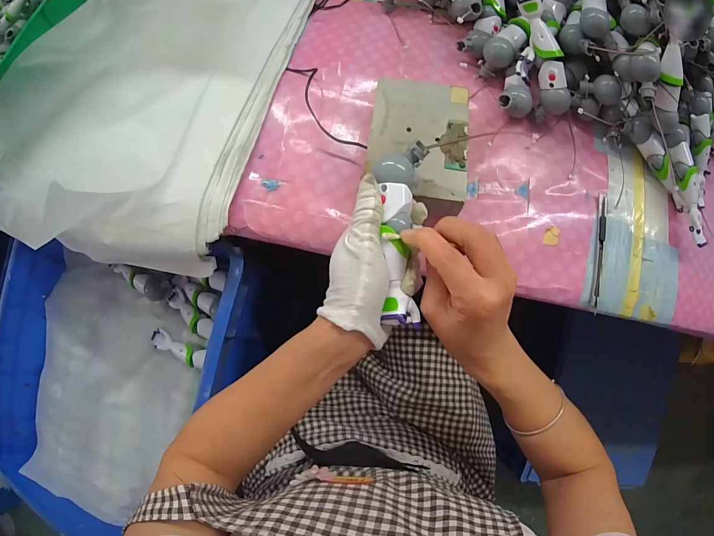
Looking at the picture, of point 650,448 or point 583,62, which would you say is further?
point 650,448

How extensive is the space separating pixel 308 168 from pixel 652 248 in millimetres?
414

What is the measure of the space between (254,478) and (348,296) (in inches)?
13.42

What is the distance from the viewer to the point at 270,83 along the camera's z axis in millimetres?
403

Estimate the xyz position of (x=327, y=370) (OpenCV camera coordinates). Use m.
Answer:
(-0.022, 0.079, 0.285)

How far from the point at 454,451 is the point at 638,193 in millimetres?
395

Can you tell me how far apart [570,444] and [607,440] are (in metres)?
0.67

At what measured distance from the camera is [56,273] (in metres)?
0.59

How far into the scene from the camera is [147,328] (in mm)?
553

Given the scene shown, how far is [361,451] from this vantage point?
40.9 centimetres

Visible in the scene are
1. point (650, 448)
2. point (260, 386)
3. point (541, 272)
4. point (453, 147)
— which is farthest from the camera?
point (650, 448)

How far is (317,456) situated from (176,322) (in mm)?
317

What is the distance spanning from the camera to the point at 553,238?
0.35 meters

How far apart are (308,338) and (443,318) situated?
3.92 inches

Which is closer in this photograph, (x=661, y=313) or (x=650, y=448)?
(x=661, y=313)

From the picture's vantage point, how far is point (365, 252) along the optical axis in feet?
0.88

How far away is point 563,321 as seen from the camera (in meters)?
0.79

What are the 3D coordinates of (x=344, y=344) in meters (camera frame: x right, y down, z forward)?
(-0.009, 0.056, 0.275)

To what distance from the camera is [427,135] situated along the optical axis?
1.077 feet

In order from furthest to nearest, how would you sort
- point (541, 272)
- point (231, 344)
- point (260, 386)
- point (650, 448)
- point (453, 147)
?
point (650, 448), point (231, 344), point (541, 272), point (453, 147), point (260, 386)

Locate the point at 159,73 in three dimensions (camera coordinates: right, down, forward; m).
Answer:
(-0.274, -0.262, 0.419)

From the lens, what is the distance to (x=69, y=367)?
54.5 cm

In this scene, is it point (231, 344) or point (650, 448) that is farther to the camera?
point (650, 448)
